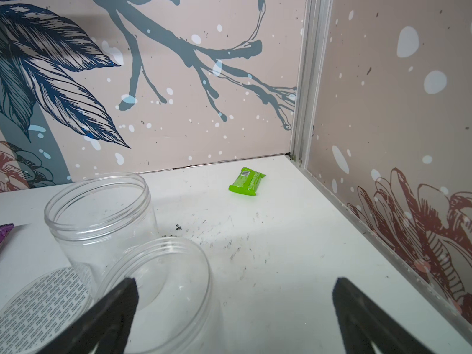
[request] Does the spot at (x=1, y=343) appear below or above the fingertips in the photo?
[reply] below
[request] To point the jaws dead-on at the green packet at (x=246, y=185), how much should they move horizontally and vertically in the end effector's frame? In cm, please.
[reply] right 1.8cm / down 10.0cm
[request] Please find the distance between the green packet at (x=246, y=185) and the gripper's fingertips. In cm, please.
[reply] 29.1cm
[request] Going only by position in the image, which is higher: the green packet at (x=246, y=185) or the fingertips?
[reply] the green packet at (x=246, y=185)
